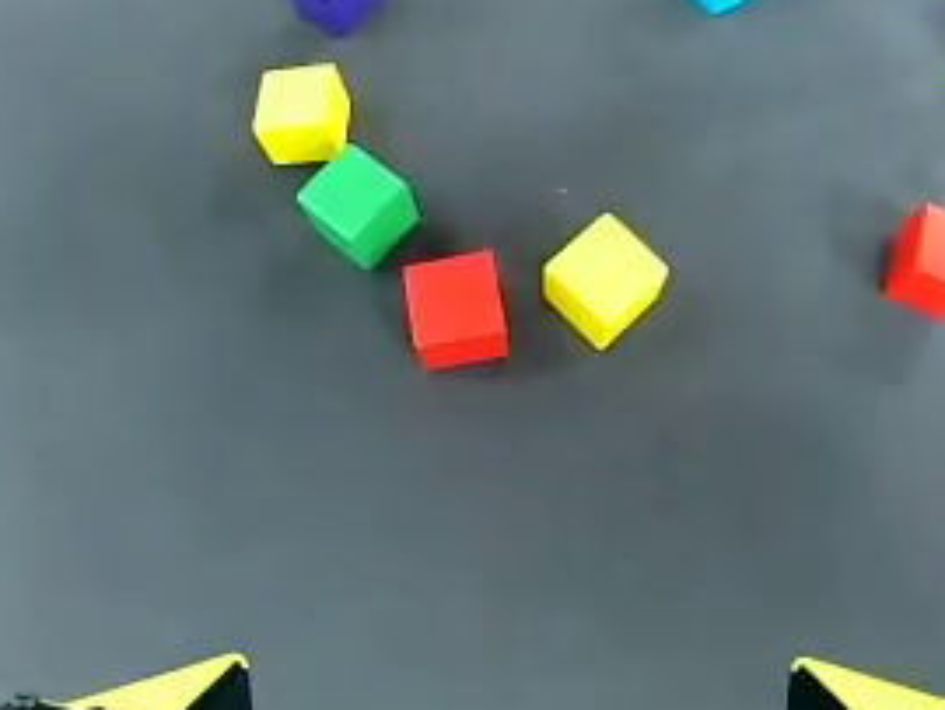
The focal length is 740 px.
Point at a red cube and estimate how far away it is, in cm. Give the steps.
Position in the image: (456, 306)
Edge pixels: (446, 261), (465, 360)
Size in pixels = √((465 − 446)² + (360 − 261)²) = 101 px
Physical size ≈ 3.4 cm
Distance from the camera = focal length × physical size ÷ size in pixels = 740 × 3.4 ÷ 101 = 24.9 cm
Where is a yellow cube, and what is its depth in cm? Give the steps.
Position in the image: (603, 278)
Edge pixels: (566, 316), (641, 242)
Size in pixels = √((641 − 566)² + (316 − 242)²) = 105 px
Physical size ≈ 3.6 cm
Distance from the camera = focal length × physical size ÷ size in pixels = 740 × 3.6 ÷ 105 = 25.4 cm
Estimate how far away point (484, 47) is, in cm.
29.8
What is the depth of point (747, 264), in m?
0.272
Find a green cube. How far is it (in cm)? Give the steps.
Position in the image: (355, 201)
Edge pixels: (328, 236), (392, 172)
Size in pixels = √((392 − 328)² + (236 − 172)²) = 91 px
Physical size ≈ 3.2 cm
Distance from the camera = focal length × physical size ÷ size in pixels = 740 × 3.2 ÷ 91 = 26.0 cm
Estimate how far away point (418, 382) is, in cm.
26.5
